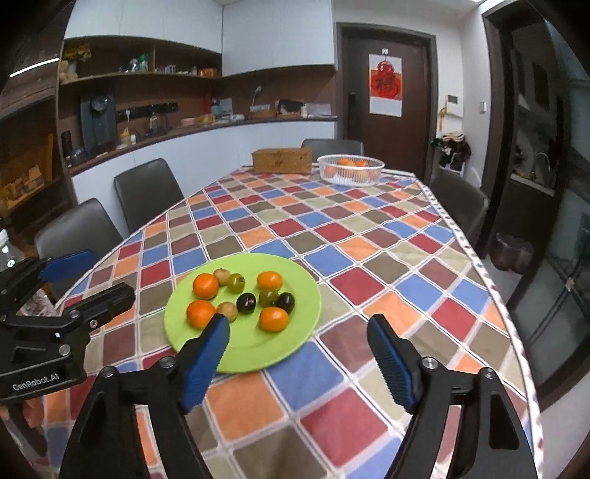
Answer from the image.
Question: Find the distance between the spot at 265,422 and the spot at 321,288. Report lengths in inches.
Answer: 8.3

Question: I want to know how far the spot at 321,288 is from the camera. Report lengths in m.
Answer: 0.343

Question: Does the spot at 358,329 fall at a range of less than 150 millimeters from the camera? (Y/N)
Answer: N

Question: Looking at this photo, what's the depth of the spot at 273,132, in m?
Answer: 1.791

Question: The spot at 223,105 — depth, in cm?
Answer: 192.7

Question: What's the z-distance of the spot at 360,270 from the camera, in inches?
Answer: 14.8

